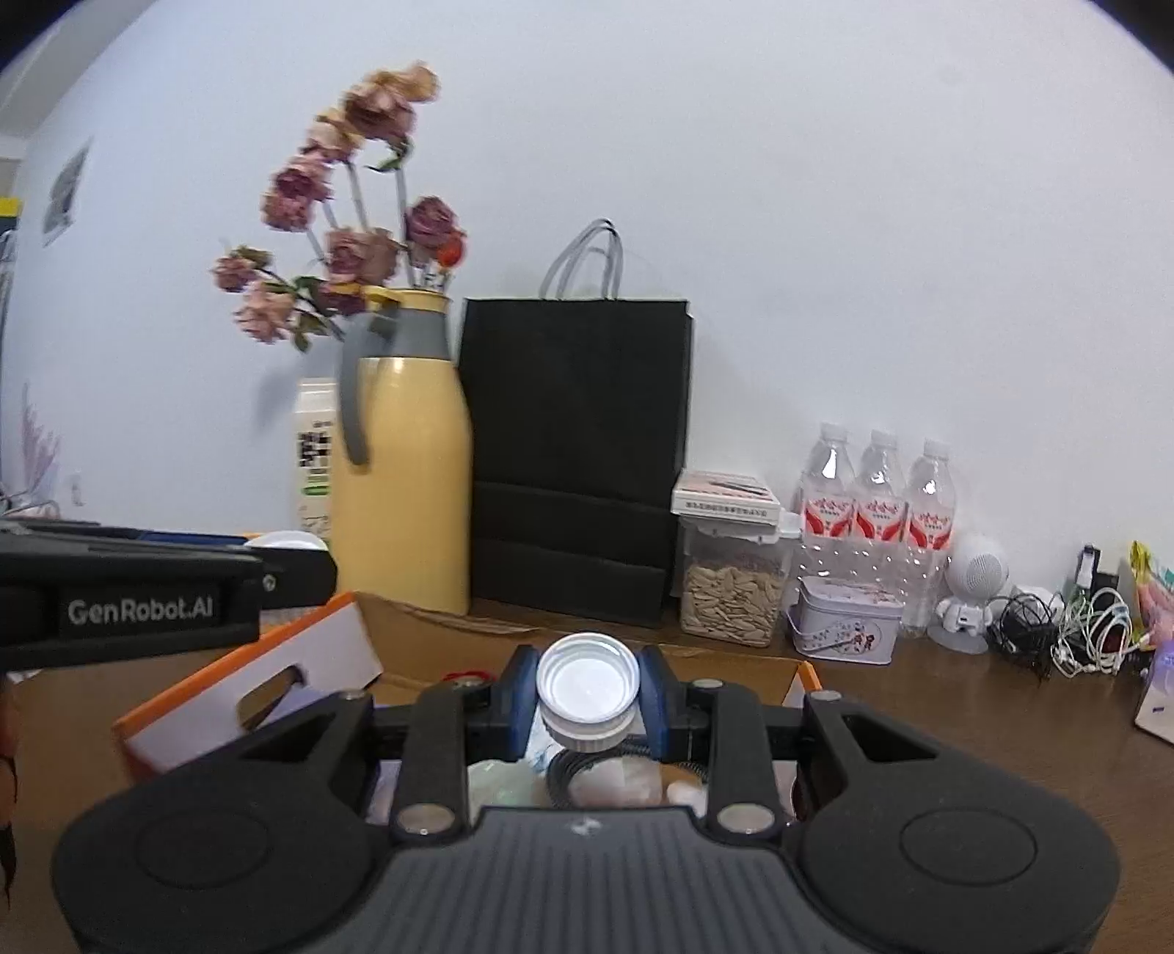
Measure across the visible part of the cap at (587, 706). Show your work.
True span: about 2.9 cm
Edge pixels: (587, 632), (587, 751)
Span in the image = 751 - 632 = 119 px
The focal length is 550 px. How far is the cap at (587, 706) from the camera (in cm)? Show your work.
Depth = focal length * true span / span in the image = 550 * 2.9 / 119 = 13.4 cm
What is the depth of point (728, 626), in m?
0.517
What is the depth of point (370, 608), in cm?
38.0
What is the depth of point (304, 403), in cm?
54.7
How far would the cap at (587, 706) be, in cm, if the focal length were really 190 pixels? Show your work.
Depth = focal length * true span / span in the image = 190 * 2.9 / 119 = 4.6 cm
